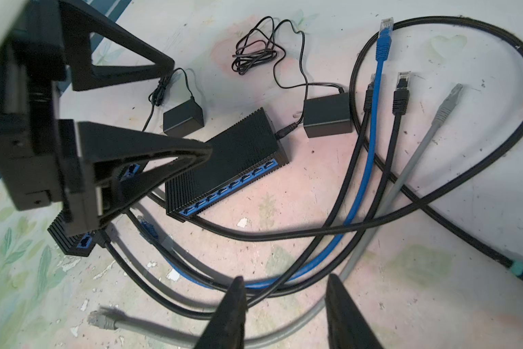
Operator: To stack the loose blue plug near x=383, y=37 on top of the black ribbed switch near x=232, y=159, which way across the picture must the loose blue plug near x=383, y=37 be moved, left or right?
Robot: left
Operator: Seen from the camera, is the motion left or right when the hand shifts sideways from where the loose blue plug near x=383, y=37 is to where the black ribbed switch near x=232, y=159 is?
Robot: left
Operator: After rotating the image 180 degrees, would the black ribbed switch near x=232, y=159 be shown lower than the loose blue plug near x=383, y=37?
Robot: no
